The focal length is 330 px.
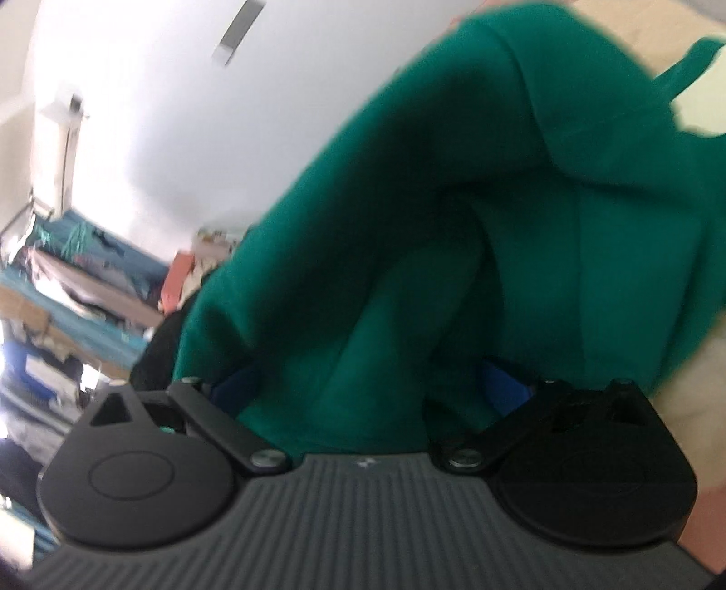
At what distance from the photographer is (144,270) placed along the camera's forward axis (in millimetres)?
1835

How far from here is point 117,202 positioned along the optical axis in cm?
172.7

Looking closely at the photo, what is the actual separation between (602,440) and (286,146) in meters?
1.731

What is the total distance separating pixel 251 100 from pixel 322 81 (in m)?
0.358

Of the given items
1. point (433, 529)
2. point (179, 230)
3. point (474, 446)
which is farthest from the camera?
point (179, 230)

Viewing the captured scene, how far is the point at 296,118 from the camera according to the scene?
4.806 ft

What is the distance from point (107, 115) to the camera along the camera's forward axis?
131.4 cm

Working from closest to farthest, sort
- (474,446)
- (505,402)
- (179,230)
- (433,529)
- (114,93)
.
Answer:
1. (433,529)
2. (474,446)
3. (505,402)
4. (114,93)
5. (179,230)

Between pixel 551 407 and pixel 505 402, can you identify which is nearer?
pixel 551 407

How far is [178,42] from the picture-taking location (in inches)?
44.20

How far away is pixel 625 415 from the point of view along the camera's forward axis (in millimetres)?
67

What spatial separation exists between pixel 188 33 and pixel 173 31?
3.59 inches

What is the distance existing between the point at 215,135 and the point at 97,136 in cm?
84.9

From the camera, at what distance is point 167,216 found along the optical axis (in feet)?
5.979

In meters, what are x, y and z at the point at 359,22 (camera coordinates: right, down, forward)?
(-0.022, -1.140, 1.147)

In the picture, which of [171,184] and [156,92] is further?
[171,184]

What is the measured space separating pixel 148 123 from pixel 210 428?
197.1cm

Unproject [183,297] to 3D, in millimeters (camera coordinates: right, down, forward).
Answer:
(-1021, 80, 1701)

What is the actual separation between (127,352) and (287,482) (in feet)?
5.491

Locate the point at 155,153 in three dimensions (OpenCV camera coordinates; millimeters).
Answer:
(-1181, -731, 1526)

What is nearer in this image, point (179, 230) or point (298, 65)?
point (298, 65)

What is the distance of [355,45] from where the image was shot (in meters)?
1.225

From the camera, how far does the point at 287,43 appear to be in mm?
1203
